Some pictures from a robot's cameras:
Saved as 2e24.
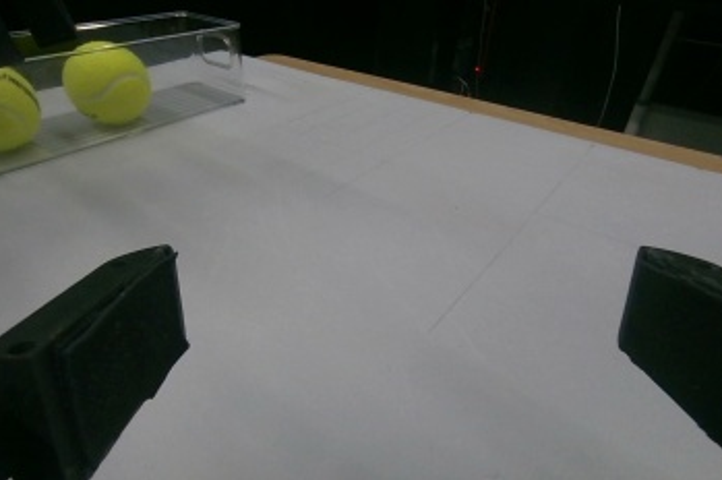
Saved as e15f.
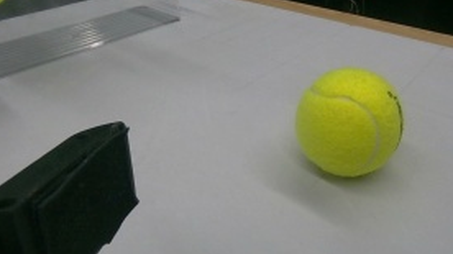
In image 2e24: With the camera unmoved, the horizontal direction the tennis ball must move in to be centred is right.
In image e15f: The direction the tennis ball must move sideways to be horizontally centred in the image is left.
